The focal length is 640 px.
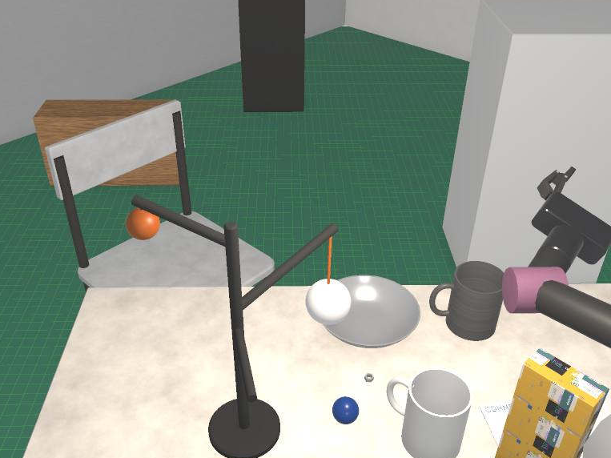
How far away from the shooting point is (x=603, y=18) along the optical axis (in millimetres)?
2091

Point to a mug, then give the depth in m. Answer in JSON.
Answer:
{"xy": [426, 427], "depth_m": 0.852}

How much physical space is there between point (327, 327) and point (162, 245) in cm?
99.8

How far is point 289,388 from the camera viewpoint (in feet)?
3.278

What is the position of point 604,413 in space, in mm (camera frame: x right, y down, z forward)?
(451, 279, 966)

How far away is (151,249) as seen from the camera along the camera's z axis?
193.0cm

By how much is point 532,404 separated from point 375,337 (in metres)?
0.332

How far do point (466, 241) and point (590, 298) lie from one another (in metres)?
1.679

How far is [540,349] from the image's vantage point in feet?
2.645

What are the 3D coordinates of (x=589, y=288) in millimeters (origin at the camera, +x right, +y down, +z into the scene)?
(536, 112, 1205)

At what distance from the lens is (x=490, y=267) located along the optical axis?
109.2cm

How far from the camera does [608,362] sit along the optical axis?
3.454 feet

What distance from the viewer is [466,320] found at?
3.509ft

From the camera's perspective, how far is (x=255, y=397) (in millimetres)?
713

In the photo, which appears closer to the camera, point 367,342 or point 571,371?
point 571,371

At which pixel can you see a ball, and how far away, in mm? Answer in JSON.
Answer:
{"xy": [327, 302], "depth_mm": 900}

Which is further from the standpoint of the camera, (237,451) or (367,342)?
(367,342)

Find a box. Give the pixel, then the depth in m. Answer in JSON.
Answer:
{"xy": [549, 415], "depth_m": 0.789}

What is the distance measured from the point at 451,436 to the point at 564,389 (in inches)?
6.92

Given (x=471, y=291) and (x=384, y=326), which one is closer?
(x=471, y=291)
